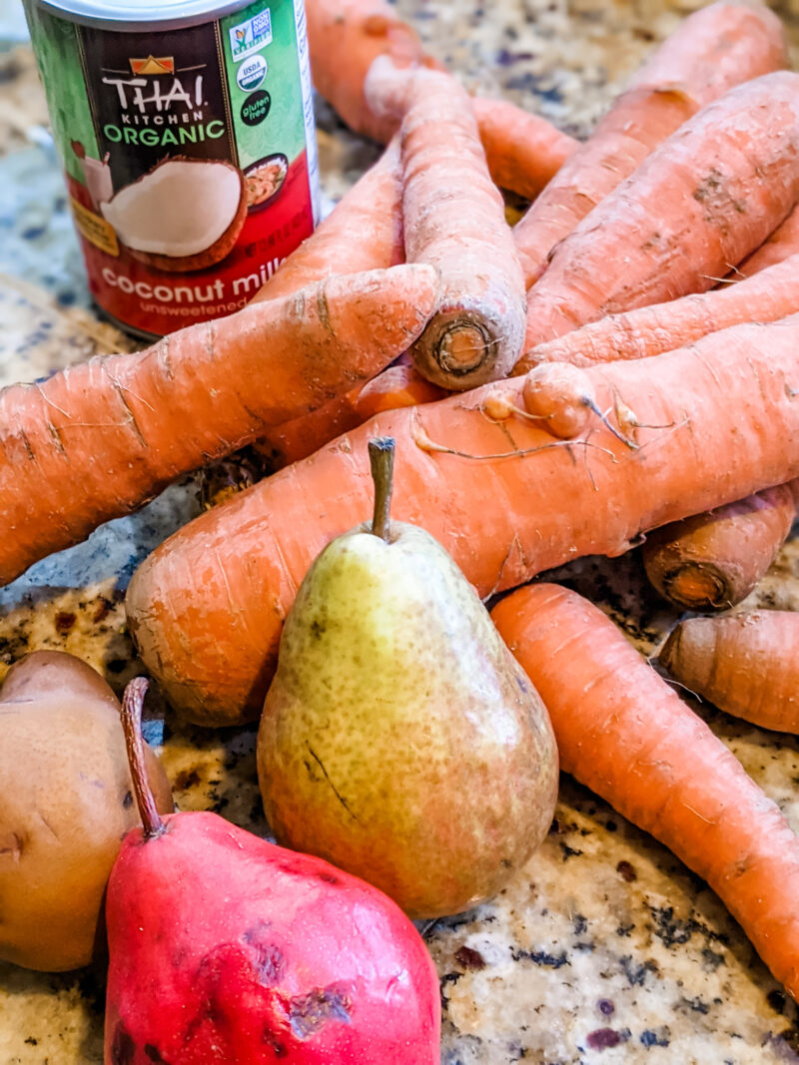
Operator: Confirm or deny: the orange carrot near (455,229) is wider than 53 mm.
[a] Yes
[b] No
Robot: b
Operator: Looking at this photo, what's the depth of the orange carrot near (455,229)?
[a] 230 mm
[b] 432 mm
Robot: b
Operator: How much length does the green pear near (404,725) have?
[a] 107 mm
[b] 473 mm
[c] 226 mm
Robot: a
